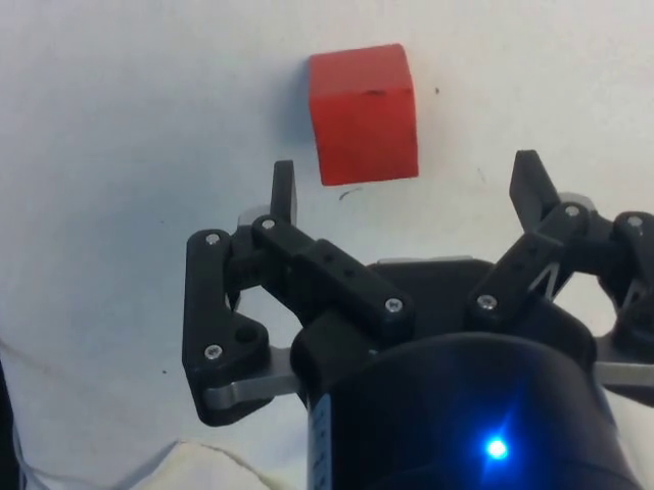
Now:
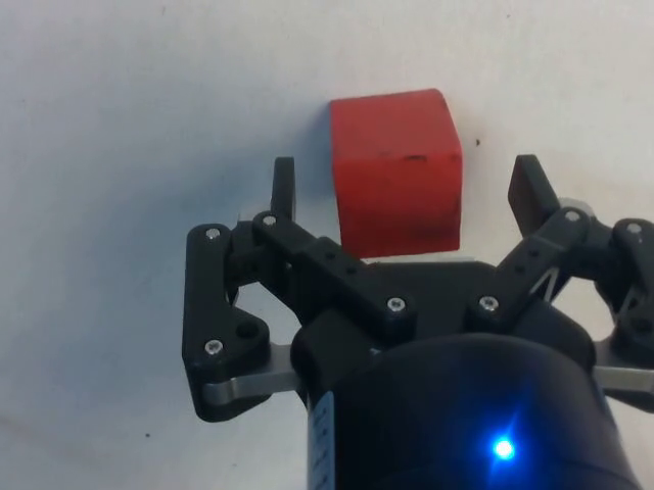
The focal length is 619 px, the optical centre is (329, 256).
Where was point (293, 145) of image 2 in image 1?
[279, 96]
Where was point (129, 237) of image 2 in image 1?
[143, 183]
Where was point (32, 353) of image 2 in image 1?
[59, 294]
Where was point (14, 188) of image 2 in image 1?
[46, 139]
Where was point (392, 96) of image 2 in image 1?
[362, 50]
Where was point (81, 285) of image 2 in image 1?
[102, 228]
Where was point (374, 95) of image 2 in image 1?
[347, 50]
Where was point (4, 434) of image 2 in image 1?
[34, 374]
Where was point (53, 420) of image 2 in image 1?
[78, 359]
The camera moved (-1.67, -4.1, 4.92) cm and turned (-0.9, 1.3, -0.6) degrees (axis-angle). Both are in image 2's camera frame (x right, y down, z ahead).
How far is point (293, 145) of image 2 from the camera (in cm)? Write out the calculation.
Same point in image 1: (279, 96)
Lens distortion: small
With the camera's turn undone = (279, 96) rotated by (0.9, -1.3, 0.6) degrees = (266, 85)
Parallax in y = 85 − 145 = -60 px
Pixels from centre = 85 − 256 = -171 px
Depth = (focal length × move down − pixels from centre × move ahead) ÷ parallax = (619 × (-4.1) − (-171) × 4.92) ÷ (-60) = (-2537.9 − (-841.32)) ÷ (-60) = -1696.58 ÷ (-60) = 28.3 cm
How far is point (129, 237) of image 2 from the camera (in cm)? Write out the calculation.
Same point in image 1: (143, 183)
Lens distortion: small
With the camera's turn undone = (143, 183) rotated by (0.9, -1.3, 0.6) degrees = (128, 171)
Parallax in y = 171 − 237 = -66 px
Pixels from centre = 171 − 256 = -85 px
Depth = (focal length × move down − pixels from centre × move ahead) ÷ parallax = (619 × (-4.1) − (-85) × 4.92) ÷ (-66) = (-2537.9 − (-418.2)) ÷ (-66) = -2119.7 ÷ (-66) = 32.1 cm
